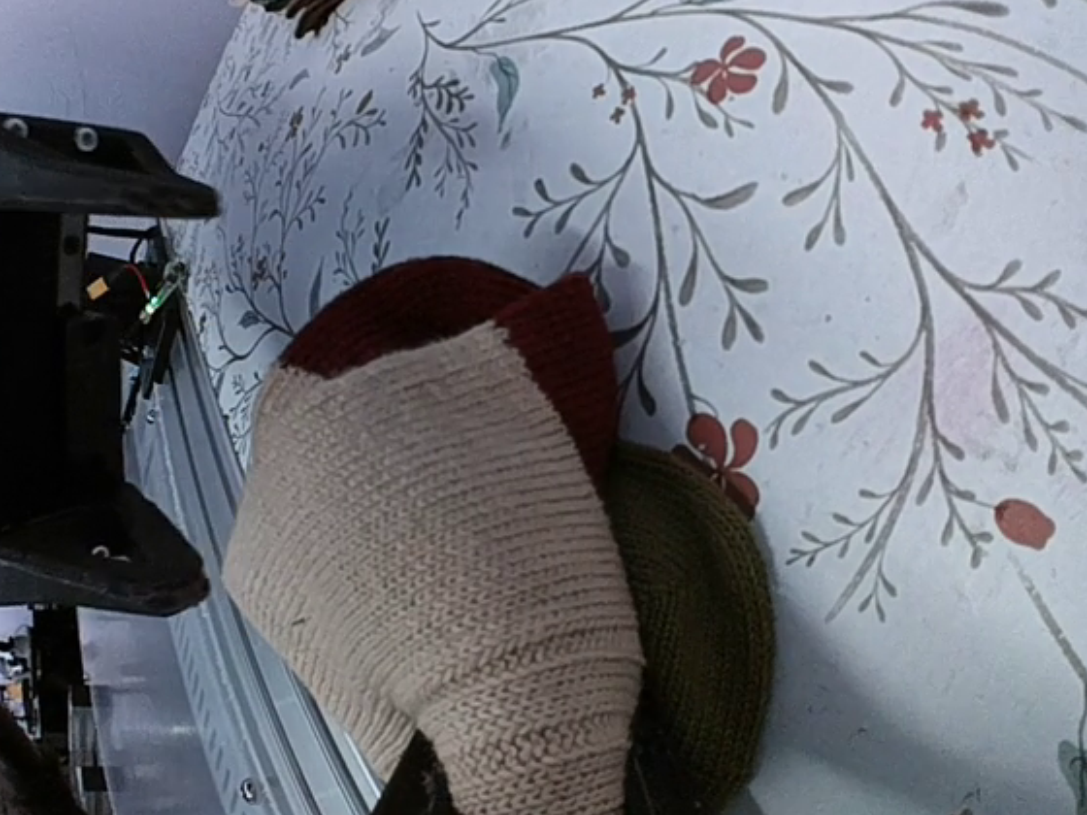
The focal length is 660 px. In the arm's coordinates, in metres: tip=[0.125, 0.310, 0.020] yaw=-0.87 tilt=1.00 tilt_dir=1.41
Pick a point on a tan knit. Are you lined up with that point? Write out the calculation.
Tan knit: at (424, 555)
Spot straight below the gripper: (541, 733)
Offset right in the image ≈ 0.005 m, after correcting for the viewing angle (in raw pixels, the point is left of the landing spot)
Offset up in the image ≈ 0.028 m
Image right, in the arm's axes = (cos(yaw), sin(yaw)) = (cos(-0.87), sin(-0.87)) = (0.645, -0.764)
Image up, in the arm's axes = (-sin(yaw), cos(yaw)) = (0.764, 0.645)
Move = offset right · image right + offset up · image up = 0.005 · (0.645, -0.764) + 0.028 · (0.764, 0.645) = (0.025, 0.014) m
New position = tip + move = (0.125, 0.310) + (0.025, 0.014) = (0.150, 0.324) m
Length of the move = √(0.025² + 0.014²) = 0.029 m
Lined up (within 0.02 m)? 0.029 ≥ 0.02, so no
